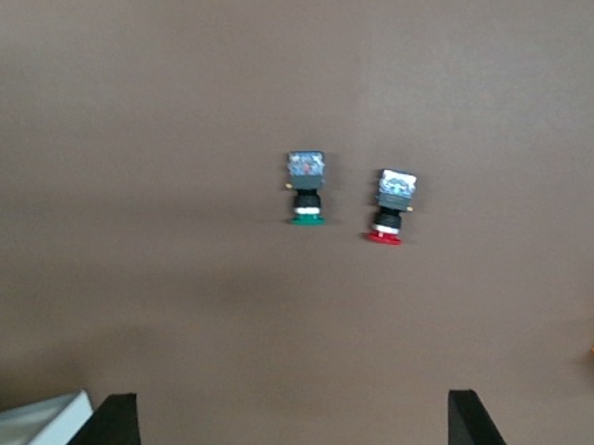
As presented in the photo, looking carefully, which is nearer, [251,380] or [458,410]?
[458,410]

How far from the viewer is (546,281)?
0.569 meters

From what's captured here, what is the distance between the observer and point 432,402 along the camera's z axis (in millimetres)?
604

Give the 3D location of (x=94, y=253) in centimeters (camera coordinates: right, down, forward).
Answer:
(-22.9, 3.5, 61.4)

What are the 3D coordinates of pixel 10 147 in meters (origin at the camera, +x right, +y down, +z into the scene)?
(-0.320, -0.084, 0.604)

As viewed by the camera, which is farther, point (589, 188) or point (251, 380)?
point (251, 380)

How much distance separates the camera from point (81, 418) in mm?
612

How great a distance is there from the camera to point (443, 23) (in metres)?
0.537

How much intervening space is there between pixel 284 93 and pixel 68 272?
32.1 centimetres

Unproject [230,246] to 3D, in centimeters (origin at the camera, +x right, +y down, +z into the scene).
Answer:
(-7.3, 2.7, 59.8)

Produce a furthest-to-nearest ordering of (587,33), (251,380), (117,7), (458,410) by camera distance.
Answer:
(251,380)
(117,7)
(587,33)
(458,410)

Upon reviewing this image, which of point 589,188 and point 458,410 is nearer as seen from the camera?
point 458,410

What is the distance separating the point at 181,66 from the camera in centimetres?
57.1

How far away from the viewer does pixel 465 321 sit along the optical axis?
0.585 metres

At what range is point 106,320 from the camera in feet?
2.053

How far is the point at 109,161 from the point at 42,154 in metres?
0.076

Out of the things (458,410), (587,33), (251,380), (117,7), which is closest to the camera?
(458,410)

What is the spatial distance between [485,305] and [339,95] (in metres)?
0.283

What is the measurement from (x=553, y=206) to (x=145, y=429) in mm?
537

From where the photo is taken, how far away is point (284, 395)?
2.035 feet

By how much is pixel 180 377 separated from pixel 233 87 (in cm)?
33.9

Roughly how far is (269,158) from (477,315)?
291 mm

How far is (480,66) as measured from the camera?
54.0 cm
